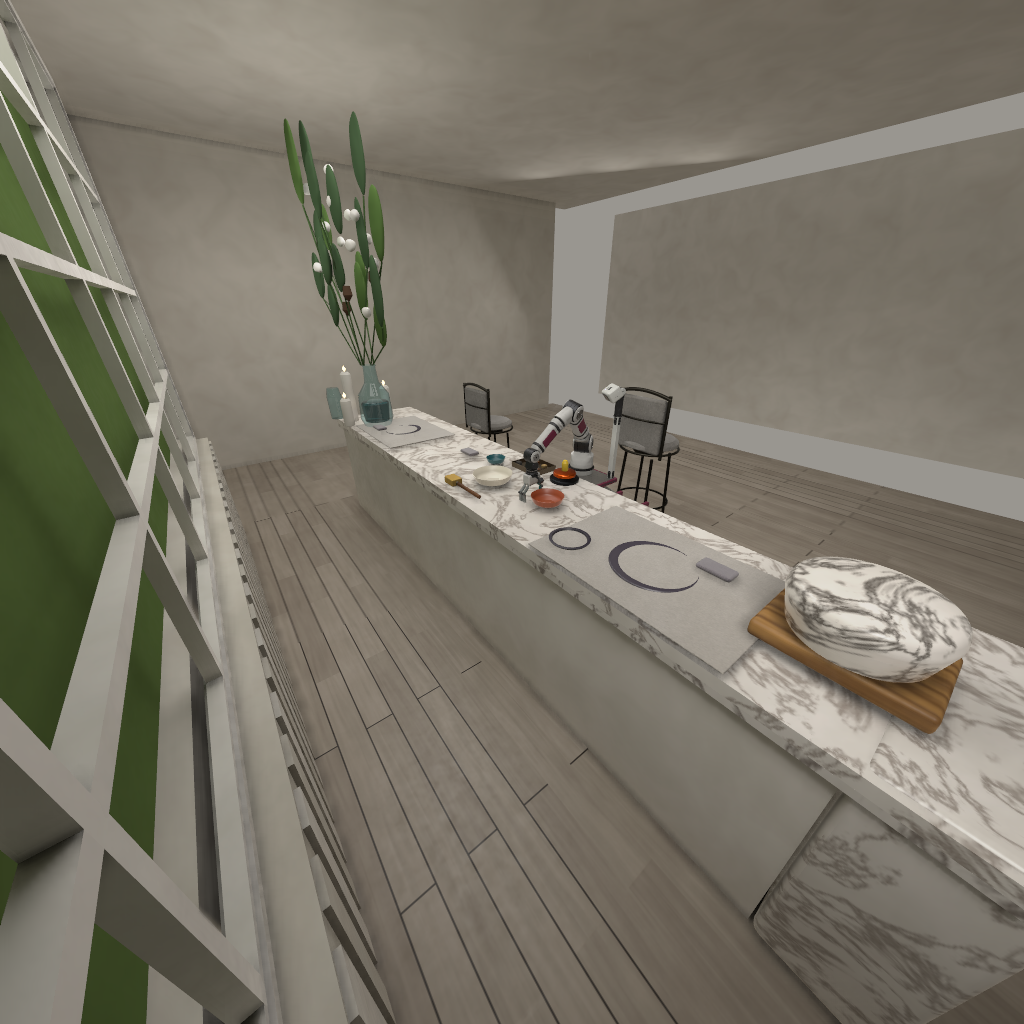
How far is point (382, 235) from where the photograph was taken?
8.309 feet

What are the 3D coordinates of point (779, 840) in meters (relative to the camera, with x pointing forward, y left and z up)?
(1.163, -0.797, -0.979)

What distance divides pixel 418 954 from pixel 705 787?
1107 mm

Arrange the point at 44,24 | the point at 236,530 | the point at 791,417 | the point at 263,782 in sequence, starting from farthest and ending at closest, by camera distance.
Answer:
the point at 791,417, the point at 44,24, the point at 236,530, the point at 263,782

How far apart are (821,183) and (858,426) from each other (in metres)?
3.404

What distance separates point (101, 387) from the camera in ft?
5.110

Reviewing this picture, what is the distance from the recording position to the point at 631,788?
1698 mm

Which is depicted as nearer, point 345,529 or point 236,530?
point 236,530

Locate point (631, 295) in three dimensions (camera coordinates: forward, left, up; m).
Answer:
(8.081, -2.475, 4.483)

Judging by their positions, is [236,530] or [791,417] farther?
[791,417]

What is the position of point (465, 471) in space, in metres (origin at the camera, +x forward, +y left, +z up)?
(2.539, 0.303, 0.264)

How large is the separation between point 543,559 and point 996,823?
1288 mm

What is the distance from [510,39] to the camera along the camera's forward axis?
2568 millimetres

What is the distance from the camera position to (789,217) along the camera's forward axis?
18.866 ft

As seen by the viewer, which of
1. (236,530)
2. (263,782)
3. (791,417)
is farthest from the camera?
(791,417)

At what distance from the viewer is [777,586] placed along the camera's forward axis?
1455 millimetres

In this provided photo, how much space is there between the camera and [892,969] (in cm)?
98.1

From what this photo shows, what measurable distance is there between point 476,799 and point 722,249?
8.311m

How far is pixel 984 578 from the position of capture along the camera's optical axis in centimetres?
303.0

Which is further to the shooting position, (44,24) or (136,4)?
(44,24)

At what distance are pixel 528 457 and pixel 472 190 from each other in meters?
5.900

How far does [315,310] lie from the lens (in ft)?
16.919

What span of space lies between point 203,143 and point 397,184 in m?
2.102
